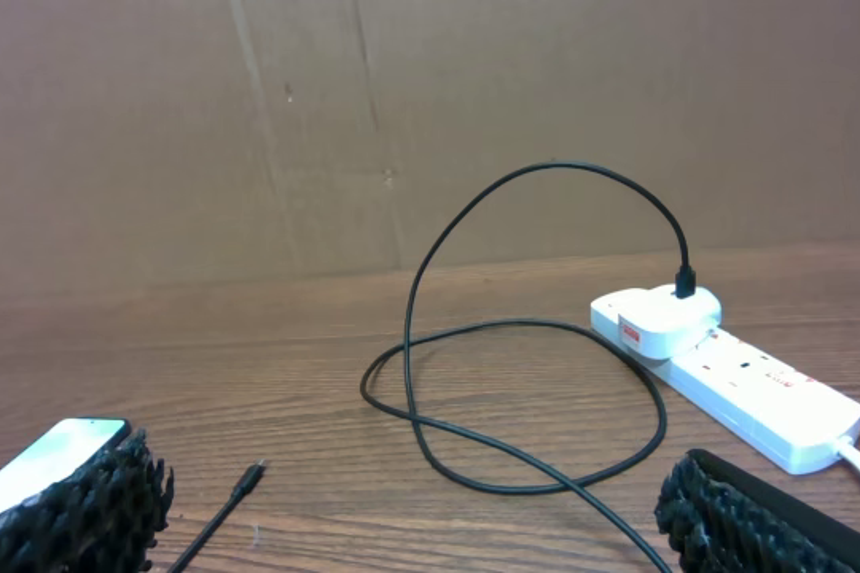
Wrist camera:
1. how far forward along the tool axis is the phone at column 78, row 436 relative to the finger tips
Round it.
I'd say 26cm.
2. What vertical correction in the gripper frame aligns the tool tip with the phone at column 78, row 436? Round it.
The gripper should go 22cm down.
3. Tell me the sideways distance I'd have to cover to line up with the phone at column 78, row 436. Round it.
Something like 29cm to the left.
